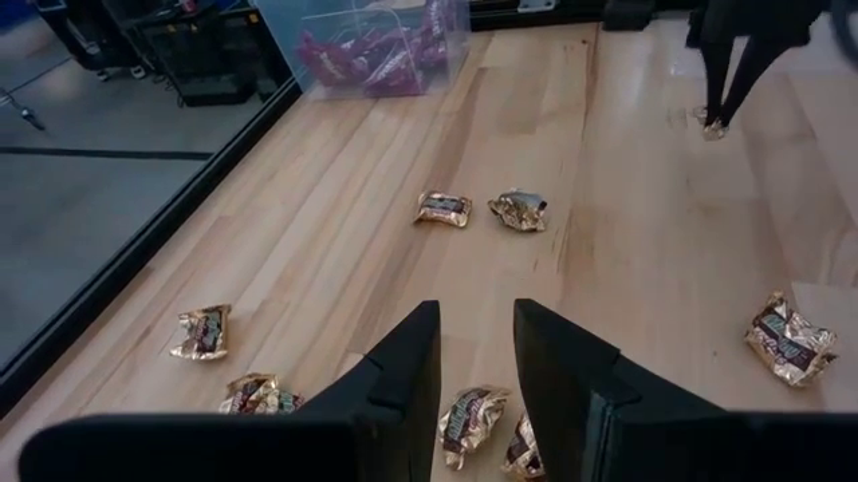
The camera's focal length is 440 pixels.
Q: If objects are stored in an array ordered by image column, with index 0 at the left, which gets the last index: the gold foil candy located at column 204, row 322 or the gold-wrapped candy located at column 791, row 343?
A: the gold-wrapped candy
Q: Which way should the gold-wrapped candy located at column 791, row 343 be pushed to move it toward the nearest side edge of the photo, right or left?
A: right
